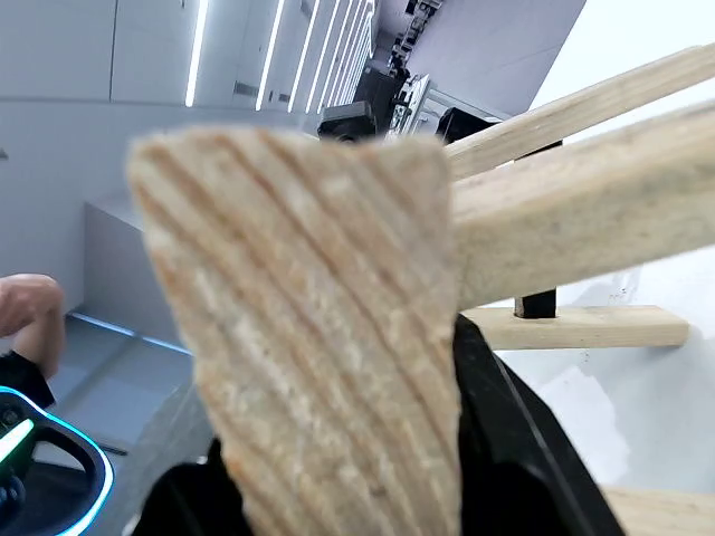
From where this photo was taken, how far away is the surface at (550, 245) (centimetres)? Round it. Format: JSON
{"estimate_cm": 7}
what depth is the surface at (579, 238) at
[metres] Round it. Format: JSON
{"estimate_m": 0.07}
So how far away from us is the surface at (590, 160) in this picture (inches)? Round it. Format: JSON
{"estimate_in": 3}
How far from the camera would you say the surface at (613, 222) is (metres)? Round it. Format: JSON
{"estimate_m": 0.07}
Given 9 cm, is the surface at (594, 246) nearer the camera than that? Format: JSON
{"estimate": true}
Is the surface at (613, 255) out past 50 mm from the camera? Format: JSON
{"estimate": true}
